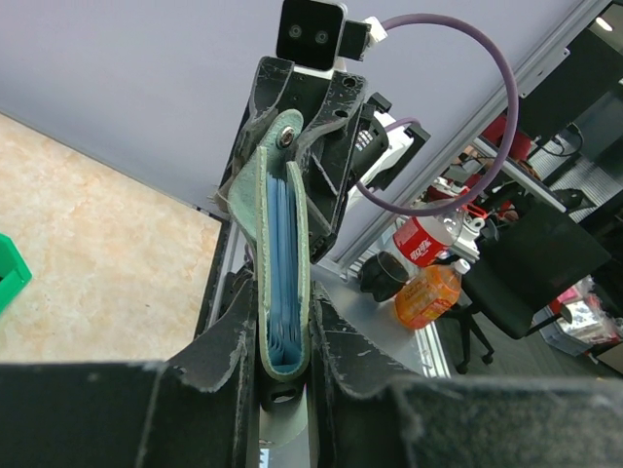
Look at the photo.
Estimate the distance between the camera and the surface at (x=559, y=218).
258.2 centimeters

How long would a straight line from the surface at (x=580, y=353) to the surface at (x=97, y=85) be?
447.5 centimeters

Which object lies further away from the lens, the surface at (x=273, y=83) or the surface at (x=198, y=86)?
the surface at (x=198, y=86)

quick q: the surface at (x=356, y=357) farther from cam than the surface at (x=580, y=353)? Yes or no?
no

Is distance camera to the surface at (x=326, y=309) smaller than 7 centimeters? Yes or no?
no

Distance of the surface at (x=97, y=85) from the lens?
77.8 centimeters

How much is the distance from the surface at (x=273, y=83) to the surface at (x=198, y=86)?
59.9 centimeters

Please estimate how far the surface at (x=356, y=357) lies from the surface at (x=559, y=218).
289.4 centimeters

